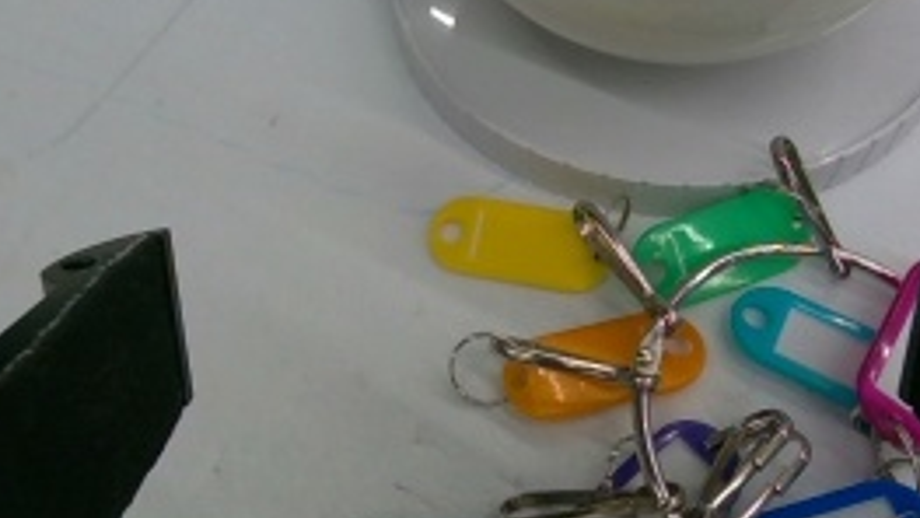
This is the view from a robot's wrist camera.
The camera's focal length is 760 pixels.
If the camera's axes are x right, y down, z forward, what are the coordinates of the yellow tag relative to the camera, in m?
[0.014, 0.004, 0.197]
